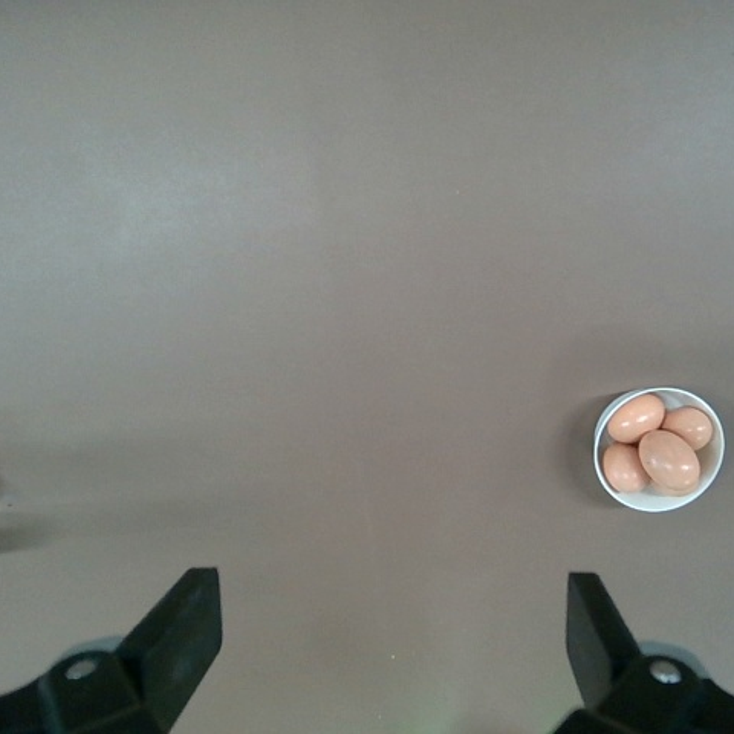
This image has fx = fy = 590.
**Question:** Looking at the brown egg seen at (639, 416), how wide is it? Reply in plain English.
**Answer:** Approximately 0.033m.

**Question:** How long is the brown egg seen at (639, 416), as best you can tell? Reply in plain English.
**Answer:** My estimate is 0.057m.

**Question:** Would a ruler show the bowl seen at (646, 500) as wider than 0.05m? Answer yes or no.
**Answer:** yes

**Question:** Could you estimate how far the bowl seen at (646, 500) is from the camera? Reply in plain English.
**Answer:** Maybe 0.543m.

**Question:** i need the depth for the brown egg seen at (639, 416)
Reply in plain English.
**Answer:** 0.535m, roughly.

